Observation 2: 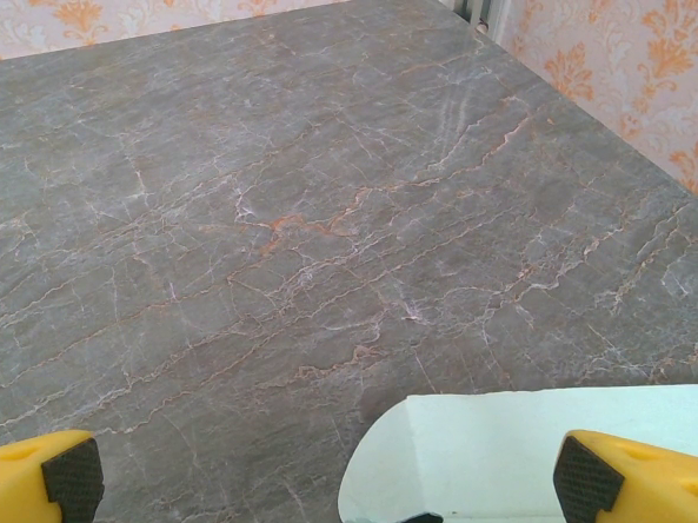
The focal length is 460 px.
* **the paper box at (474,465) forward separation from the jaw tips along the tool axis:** 3.9 cm
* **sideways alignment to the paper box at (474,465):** 4.8 cm to the right
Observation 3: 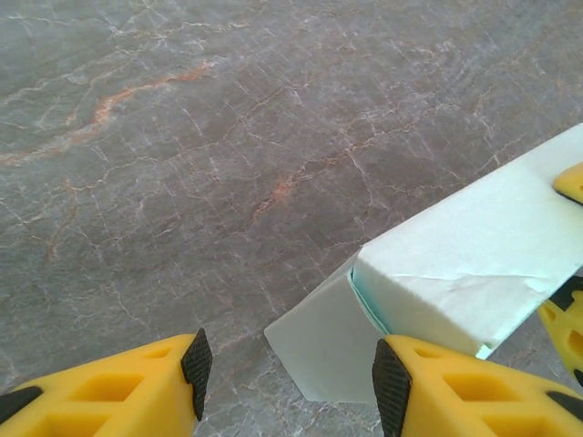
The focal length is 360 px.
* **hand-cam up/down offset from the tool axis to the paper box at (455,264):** 2.0 cm up
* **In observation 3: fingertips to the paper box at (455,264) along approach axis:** 1.2 cm
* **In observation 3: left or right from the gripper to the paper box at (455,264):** right
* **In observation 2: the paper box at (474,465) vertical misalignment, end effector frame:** 4.8 cm down
